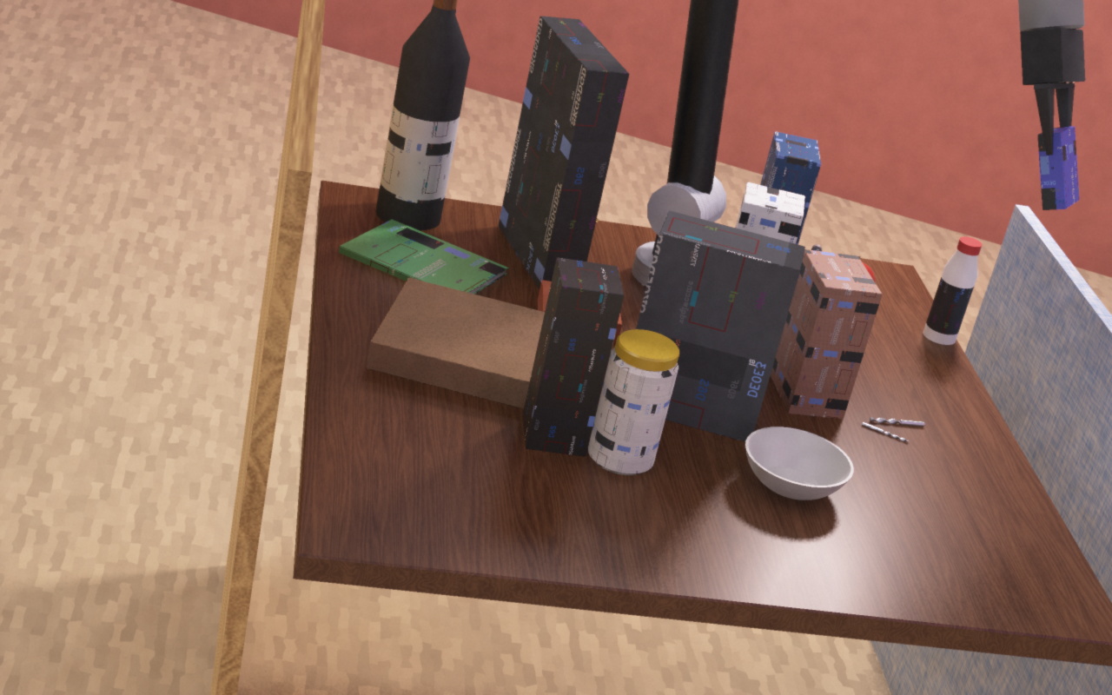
The estimated distance from the point at column 717, row 144 to the bowl at column 797, row 462 is 0.5 m.
The bowl at column 797, row 462 lies at roughly 2.0 m from the camera.
With the box at column 719, row 318 set to zero depth, the bottle at column 953, row 293 sits at 0.4 m.
